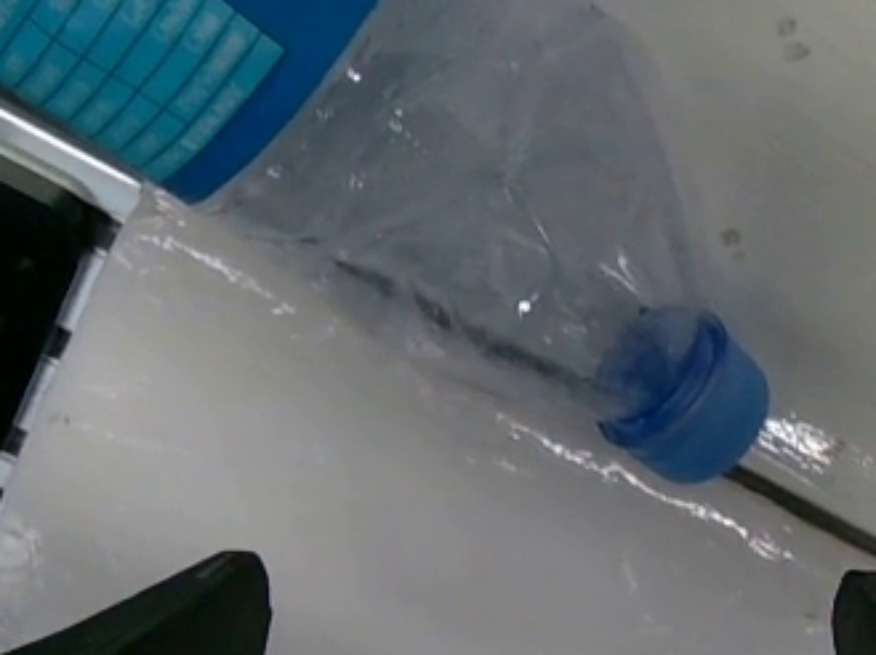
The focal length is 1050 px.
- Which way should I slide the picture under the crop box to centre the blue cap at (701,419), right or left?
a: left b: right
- a
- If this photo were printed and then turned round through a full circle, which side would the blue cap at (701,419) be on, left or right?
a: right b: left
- a
